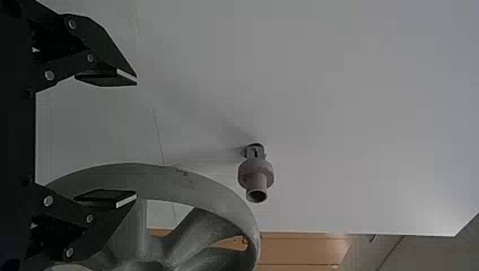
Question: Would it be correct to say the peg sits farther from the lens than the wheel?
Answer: Yes.

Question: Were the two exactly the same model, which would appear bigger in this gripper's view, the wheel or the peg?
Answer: The wheel.

